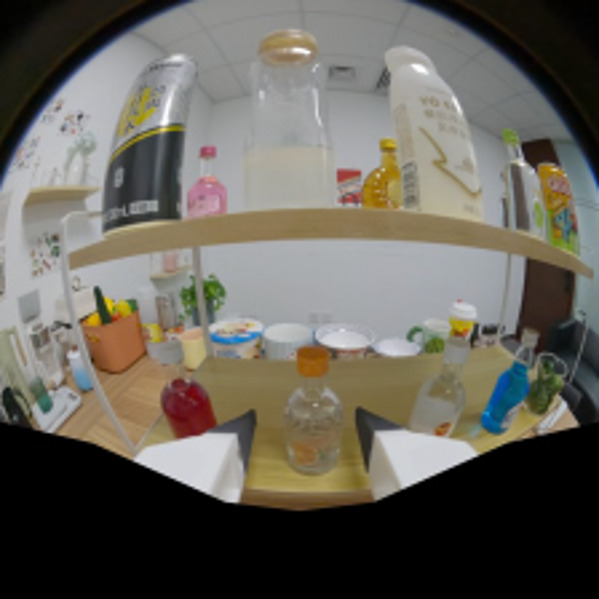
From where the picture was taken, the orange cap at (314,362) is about 11.9 cm away.
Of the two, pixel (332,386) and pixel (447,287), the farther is pixel (447,287).
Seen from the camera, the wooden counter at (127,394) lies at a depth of 41.7 cm.
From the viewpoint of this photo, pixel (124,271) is 92.4 cm away.
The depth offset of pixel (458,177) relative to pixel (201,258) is -180.5 cm.
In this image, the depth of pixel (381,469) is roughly 7.4 cm.
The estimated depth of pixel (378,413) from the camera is 19.9 cm.
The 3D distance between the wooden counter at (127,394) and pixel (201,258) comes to 164.8 cm.
